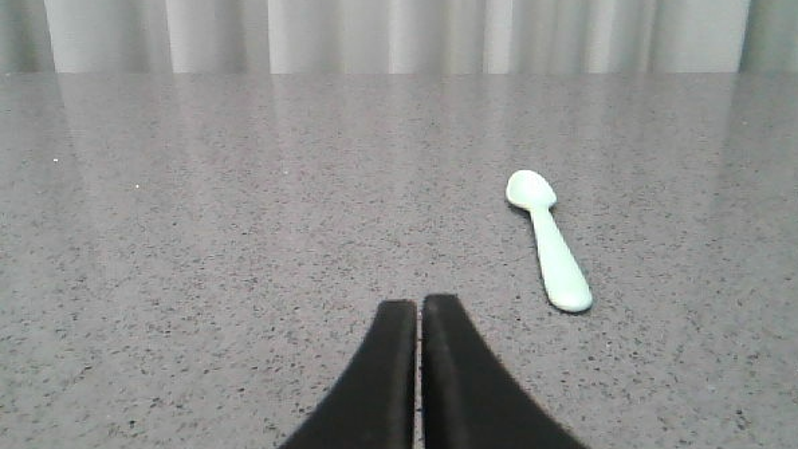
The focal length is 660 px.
(1) From the wrist camera view, how far is the spoon near (x=529, y=192) from the fingertips?
[A] 7.8 in
[B] 13.2 in
[C] 38.0 in
[D] 22.4 in
Solution: [B] 13.2 in
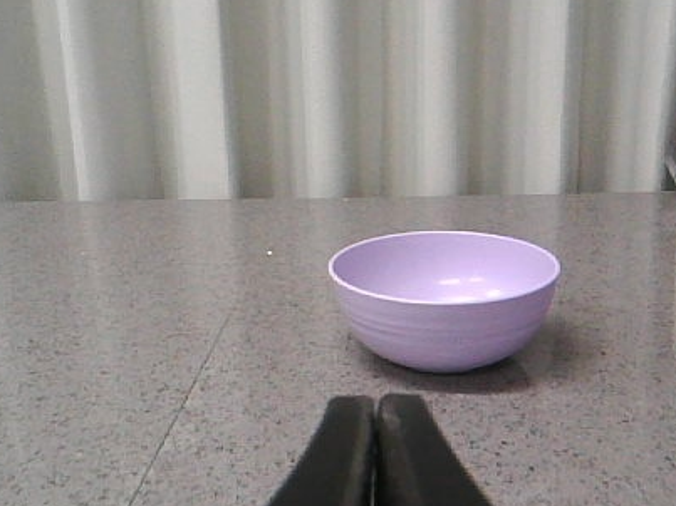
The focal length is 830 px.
(2) From the wrist camera view, how far is the lavender bowl near (x=463, y=278) from the fingertips?
[A] 23.4 in
[B] 33.0 in
[C] 16.6 in
Solution: [C] 16.6 in
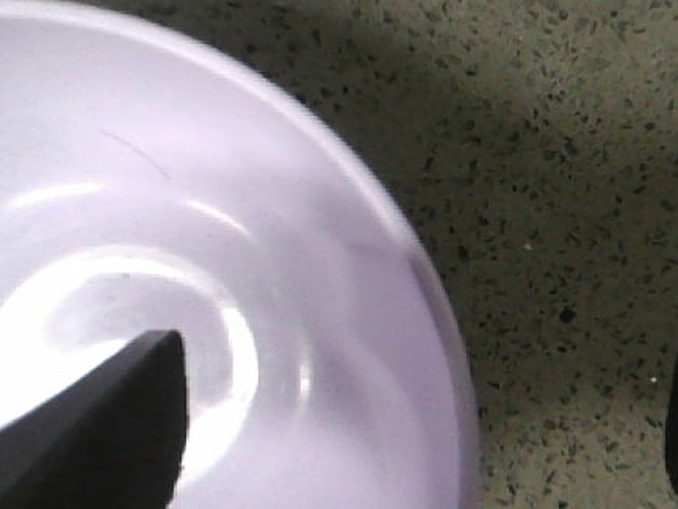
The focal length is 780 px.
(3) From the wrist camera view, how far is the bowl near (x=135, y=185) from the fingertips?
[A] 2.7 in
[B] 0.9 in
[C] 1.9 in
[D] 1.3 in
Solution: [A] 2.7 in
